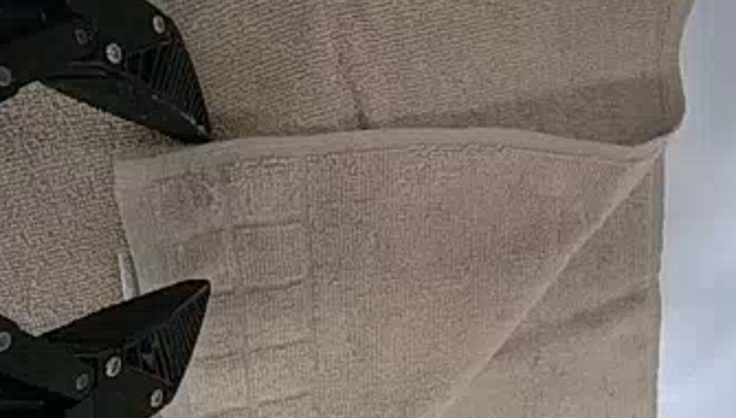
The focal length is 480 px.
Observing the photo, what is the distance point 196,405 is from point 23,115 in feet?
0.47

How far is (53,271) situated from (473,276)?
0.628 feet

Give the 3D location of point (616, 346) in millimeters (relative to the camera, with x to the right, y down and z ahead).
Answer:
(153, 84, 288)

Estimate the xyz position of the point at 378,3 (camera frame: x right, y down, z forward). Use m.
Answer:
(0.005, -0.089, 0.205)

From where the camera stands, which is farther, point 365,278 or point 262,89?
point 365,278

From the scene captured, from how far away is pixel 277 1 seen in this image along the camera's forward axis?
0.642ft

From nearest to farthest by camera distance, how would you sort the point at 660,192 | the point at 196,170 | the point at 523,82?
the point at 196,170 < the point at 523,82 < the point at 660,192

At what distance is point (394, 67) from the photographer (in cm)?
21.4

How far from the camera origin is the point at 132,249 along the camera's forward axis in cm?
20.2

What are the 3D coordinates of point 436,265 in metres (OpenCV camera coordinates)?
(0.034, 0.028, 0.240)

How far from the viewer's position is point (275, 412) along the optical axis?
0.781 ft

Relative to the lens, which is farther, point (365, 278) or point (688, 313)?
point (688, 313)

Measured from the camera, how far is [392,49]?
0.695ft

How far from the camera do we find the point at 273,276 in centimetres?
21.9

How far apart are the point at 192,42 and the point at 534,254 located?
0.19 metres

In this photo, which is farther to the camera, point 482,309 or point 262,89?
point 482,309

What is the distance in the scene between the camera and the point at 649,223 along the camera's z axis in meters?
0.27

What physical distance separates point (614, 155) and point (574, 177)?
24 mm

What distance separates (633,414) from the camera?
12.29 inches

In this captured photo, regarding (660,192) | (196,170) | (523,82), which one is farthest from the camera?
(660,192)

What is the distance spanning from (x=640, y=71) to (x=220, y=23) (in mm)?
208

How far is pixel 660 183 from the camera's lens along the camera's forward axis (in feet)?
0.88

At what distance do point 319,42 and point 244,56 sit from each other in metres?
0.03
